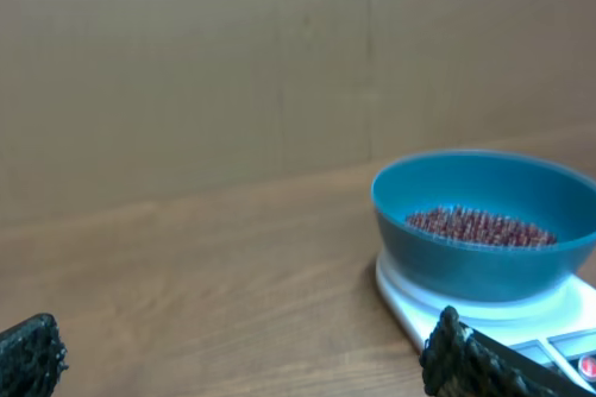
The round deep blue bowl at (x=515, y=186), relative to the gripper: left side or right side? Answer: right
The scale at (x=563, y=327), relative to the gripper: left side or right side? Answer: right
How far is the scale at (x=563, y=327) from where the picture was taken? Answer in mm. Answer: 280
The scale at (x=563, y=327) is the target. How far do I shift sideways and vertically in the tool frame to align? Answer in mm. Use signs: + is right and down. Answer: [228, 135]
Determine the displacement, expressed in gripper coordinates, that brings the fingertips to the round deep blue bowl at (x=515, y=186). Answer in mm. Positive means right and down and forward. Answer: [247, 74, 257]
